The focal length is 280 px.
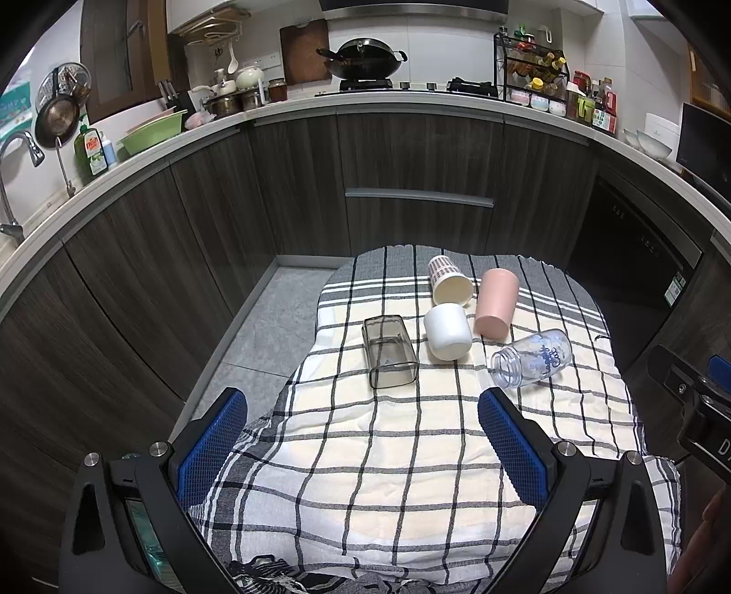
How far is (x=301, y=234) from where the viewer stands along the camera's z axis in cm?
124.3

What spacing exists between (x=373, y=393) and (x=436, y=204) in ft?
2.83

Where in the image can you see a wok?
(363,57)

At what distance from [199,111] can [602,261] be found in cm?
202.0

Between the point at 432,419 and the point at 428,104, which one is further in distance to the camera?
the point at 428,104

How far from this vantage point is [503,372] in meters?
0.35

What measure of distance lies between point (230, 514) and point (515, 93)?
1.52 m

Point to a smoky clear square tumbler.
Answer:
(389, 352)

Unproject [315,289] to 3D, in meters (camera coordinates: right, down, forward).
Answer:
(-0.223, -0.100, 1.304)

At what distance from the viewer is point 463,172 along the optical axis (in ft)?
2.92

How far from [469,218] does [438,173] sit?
0.740ft

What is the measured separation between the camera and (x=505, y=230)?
3.318 ft

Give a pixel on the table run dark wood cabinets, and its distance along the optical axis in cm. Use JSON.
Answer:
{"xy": [411, 183], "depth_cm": 97.5}

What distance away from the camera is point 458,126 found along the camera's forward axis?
0.77 meters

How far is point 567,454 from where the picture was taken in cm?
6.0

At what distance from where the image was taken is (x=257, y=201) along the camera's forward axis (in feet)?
3.61

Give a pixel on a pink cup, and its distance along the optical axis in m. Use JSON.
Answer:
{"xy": [496, 302], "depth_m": 0.410}

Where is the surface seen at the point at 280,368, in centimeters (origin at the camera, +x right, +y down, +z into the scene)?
(-30.6, 21.9, 100.6)

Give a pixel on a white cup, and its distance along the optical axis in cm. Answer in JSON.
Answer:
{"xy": [448, 331], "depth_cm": 38.0}

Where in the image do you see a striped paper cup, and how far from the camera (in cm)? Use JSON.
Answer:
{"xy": [449, 281], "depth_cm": 45.1}

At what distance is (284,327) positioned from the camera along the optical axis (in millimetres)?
1151

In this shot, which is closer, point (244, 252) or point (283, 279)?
point (244, 252)

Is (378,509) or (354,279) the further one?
(354,279)
